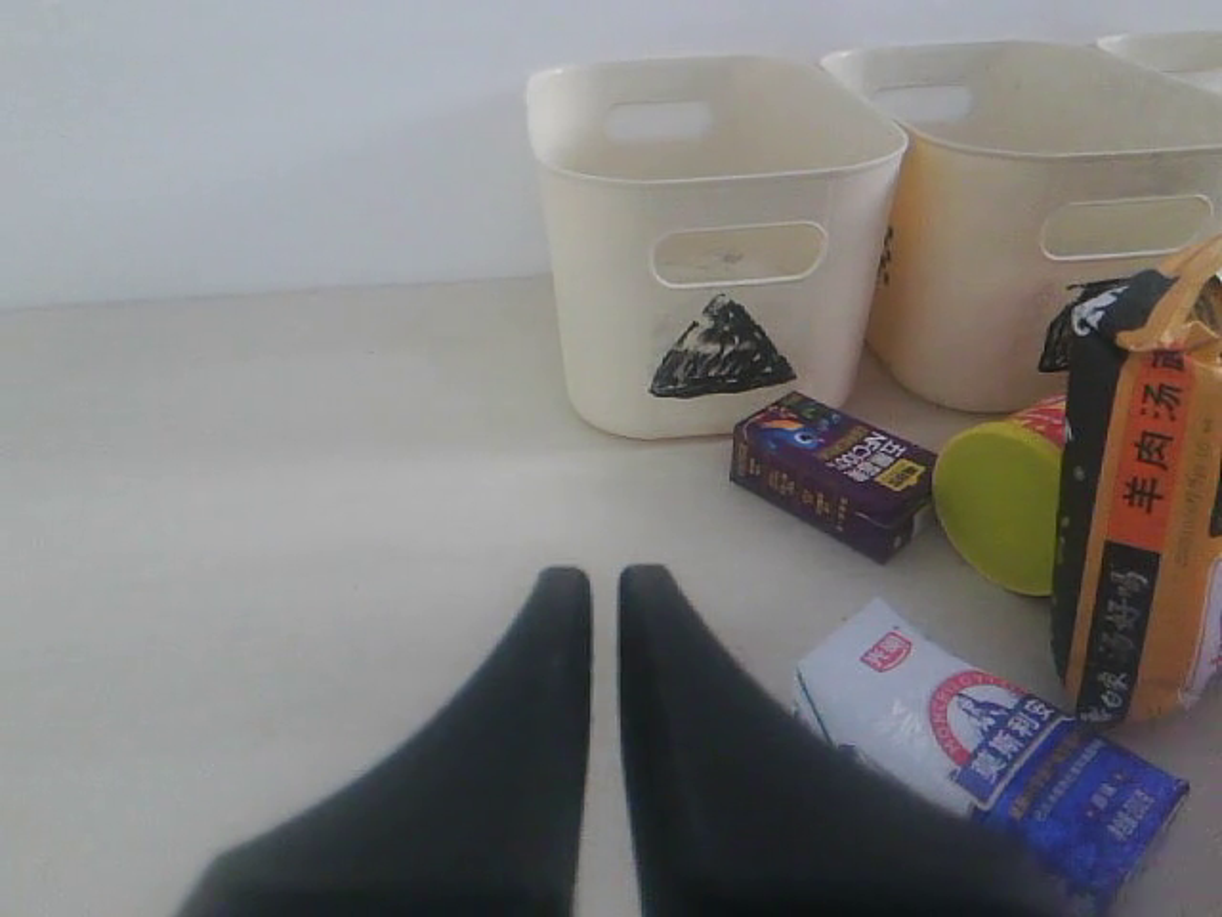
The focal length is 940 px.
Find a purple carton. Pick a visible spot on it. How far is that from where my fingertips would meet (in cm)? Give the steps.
Where the fingertips would meet: pixel (620, 666), depth ~ 12.0 cm
Purple carton: pixel (833, 474), depth ~ 40.1 cm
Forward = object depth - fingertip depth = 40.1 - 12.0 = 28.1 cm
Right of the fingertips ~ 9.5 cm
Down from the fingertips ~ -0.7 cm
Distance = sqrt(forward**2 + right**2 + down**2) = sqrt(28.1**2 + 9.5**2 + (-0.7)**2) = 29.7 cm
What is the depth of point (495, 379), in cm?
55.0
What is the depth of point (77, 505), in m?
0.453
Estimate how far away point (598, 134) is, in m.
0.622
